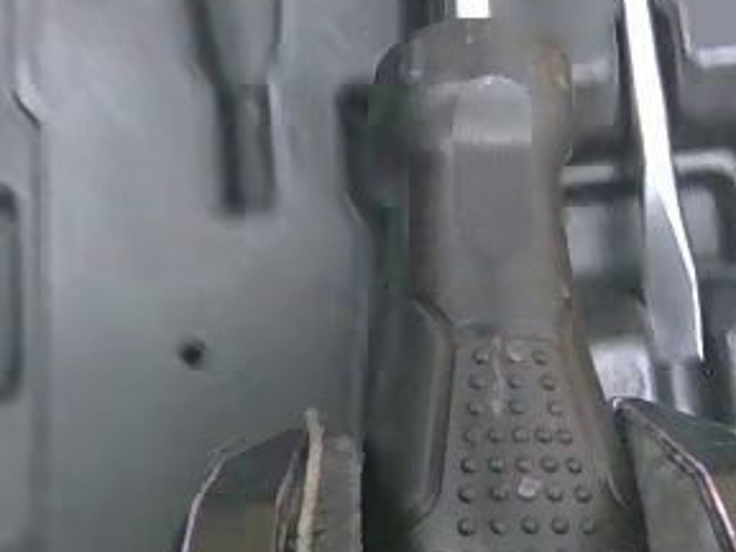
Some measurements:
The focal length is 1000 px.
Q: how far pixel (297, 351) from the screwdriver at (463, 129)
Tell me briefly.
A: Straight-line distance, pixel (297, 351) to the screwdriver at (463, 129): 4.1 cm.
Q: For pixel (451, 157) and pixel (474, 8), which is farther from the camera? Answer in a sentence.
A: Seen from the camera, of pixel (451, 157) and pixel (474, 8) the further one is pixel (474, 8).
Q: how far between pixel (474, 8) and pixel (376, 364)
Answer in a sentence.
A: The Euclidean distance from pixel (474, 8) to pixel (376, 364) measures 4.4 cm.
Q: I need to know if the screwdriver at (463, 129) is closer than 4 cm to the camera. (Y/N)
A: N
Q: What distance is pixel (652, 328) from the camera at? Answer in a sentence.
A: From where the picture was taken, pixel (652, 328) is about 11.7 cm away.
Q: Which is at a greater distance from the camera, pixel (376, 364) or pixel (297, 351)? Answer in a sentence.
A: Given pixel (376, 364) and pixel (297, 351), the farther one from the lens is pixel (297, 351).
